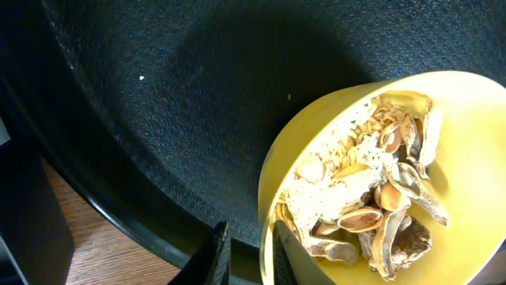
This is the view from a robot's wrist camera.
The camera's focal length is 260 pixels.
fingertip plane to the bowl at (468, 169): 1.2 inches
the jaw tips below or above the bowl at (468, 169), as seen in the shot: below
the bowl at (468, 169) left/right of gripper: right
